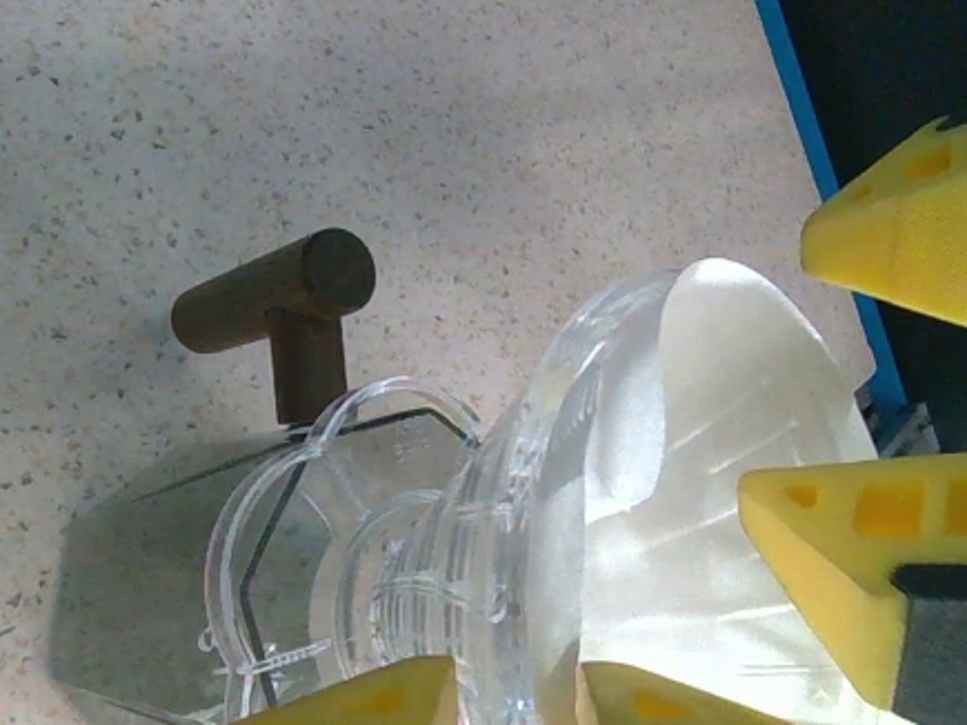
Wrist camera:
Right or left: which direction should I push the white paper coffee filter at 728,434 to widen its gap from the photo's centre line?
Right
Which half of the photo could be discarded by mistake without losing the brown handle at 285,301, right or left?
Right
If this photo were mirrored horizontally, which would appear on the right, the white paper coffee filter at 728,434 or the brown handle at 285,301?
The brown handle
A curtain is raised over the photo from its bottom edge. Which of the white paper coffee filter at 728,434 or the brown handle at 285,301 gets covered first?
The white paper coffee filter
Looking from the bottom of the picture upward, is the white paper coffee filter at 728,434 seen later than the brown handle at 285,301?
No
